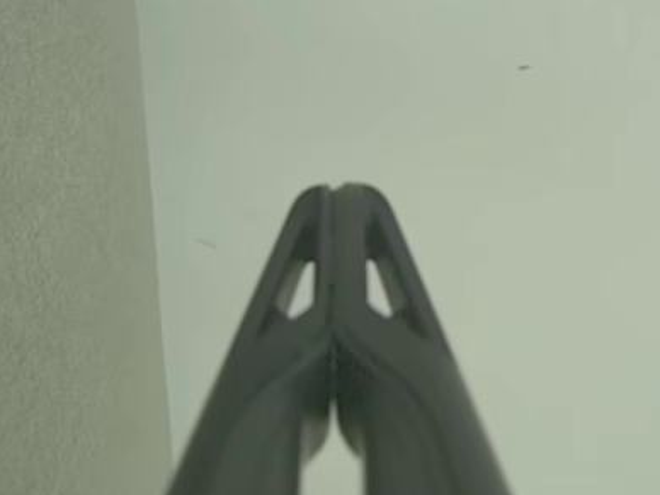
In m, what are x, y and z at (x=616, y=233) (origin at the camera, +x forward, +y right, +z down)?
(0.652, 0.220, -0.011)

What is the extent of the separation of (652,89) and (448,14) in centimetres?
15.5

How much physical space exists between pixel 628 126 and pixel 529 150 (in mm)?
72

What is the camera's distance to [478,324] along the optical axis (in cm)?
71.7

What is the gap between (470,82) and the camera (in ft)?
1.958

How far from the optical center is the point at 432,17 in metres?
0.571

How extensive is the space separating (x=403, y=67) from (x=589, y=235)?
7.89 inches

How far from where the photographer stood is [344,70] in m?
0.601

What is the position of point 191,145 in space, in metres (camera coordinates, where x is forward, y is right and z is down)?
(0.654, -0.112, -0.081)

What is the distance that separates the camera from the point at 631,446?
76.8cm

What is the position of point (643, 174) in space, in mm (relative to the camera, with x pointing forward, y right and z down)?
(620, 232, -55)

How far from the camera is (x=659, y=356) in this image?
0.711 m

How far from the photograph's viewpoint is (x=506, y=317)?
0.710 metres

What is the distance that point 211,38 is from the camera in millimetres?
594

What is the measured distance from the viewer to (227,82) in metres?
0.615
